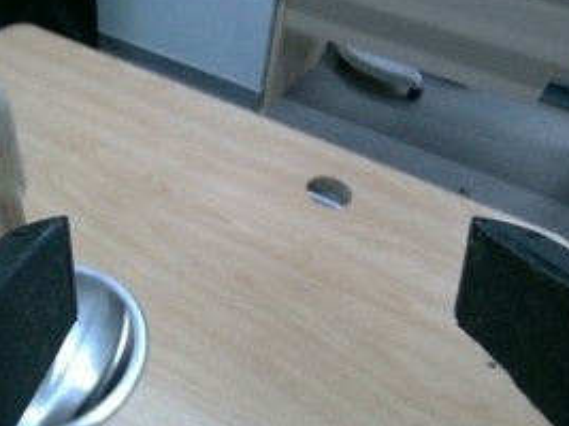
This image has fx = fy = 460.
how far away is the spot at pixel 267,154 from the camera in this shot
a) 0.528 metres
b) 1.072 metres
a
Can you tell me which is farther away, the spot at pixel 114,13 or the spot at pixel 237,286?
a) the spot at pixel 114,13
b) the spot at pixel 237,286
a
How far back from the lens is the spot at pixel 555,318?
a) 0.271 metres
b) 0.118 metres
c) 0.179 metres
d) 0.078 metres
d
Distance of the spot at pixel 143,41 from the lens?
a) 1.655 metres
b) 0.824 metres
a
